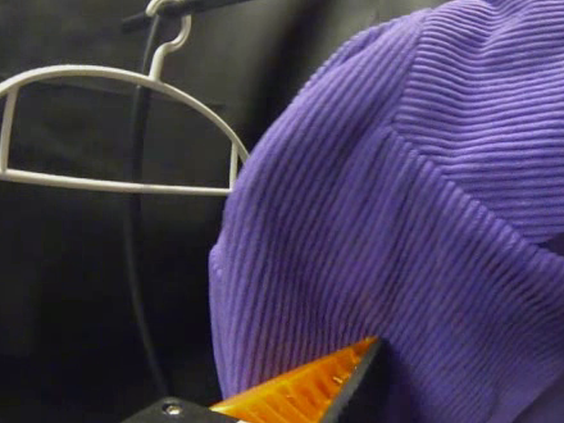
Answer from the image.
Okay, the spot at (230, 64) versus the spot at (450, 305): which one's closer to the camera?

spot at (450, 305)

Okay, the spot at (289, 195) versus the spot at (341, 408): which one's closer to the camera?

spot at (341, 408)

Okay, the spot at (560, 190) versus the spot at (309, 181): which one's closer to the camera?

spot at (560, 190)

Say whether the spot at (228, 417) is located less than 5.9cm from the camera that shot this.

No

